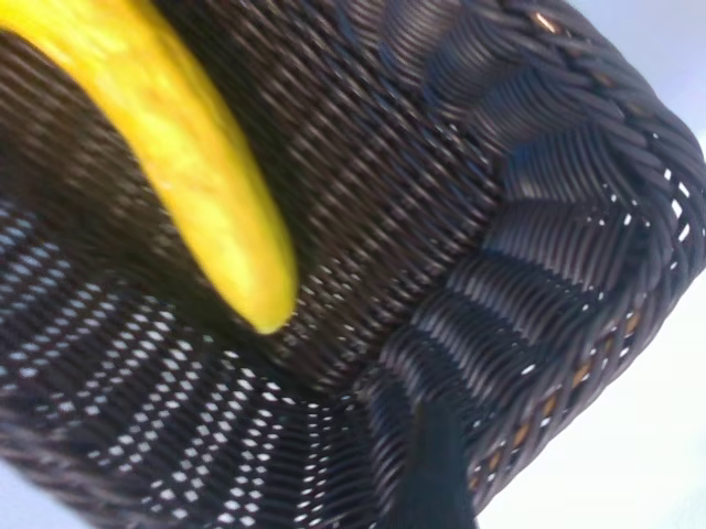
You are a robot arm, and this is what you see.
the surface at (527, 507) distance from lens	299 mm
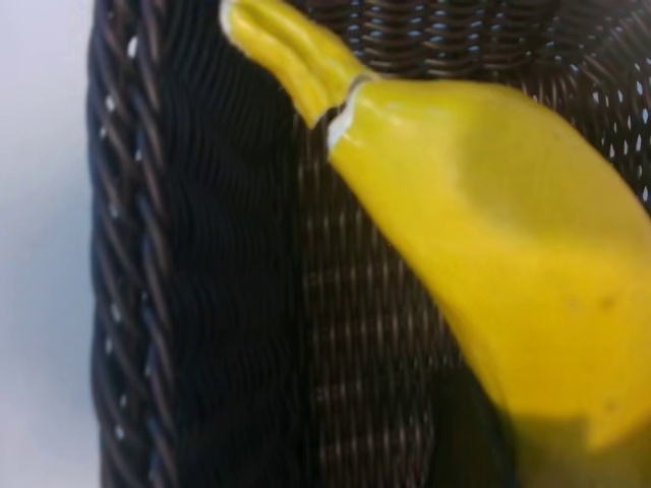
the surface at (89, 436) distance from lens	218 mm
